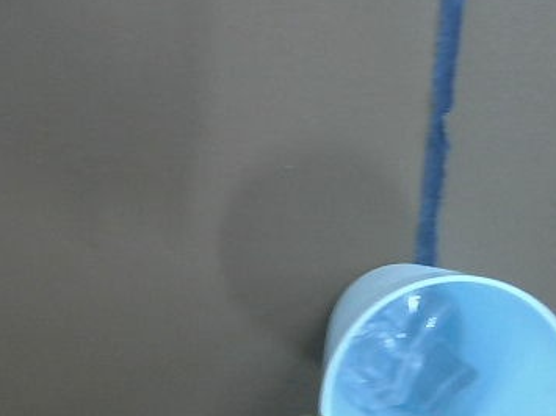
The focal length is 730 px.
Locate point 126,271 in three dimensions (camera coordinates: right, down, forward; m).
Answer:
(-0.061, 0.025, 0.294)

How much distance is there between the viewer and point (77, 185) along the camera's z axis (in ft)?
0.951

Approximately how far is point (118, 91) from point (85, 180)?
0.038 m

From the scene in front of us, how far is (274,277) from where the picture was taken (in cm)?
29.6

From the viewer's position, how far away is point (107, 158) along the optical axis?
0.949 feet

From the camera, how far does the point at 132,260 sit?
0.293 metres

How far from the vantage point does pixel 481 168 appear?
0.295 m

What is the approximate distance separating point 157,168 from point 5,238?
66 mm

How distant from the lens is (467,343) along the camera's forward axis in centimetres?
28.8

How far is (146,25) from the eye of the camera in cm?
28.5

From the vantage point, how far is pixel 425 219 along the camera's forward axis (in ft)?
0.971

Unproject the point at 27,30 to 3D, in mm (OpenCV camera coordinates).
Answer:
(-99, -70, 283)

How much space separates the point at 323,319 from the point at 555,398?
0.097 meters

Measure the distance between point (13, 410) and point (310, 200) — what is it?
0.146 m

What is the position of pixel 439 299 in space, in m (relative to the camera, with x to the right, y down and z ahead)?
(0.064, 0.036, 0.291)

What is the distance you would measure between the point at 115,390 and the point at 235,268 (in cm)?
6.9

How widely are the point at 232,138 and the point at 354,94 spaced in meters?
0.052

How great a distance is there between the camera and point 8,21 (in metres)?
0.283
